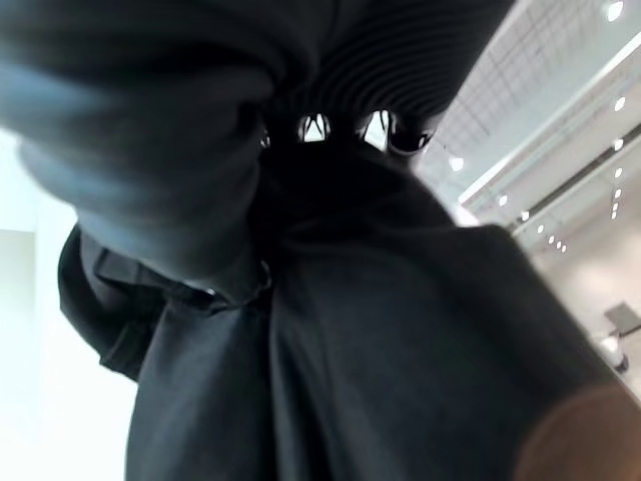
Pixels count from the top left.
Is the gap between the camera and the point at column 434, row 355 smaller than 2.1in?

no

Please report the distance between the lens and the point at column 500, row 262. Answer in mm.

77mm

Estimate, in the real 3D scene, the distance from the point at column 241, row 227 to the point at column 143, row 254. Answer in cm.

2cm

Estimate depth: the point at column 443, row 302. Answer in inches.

3in

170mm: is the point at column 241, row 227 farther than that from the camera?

no

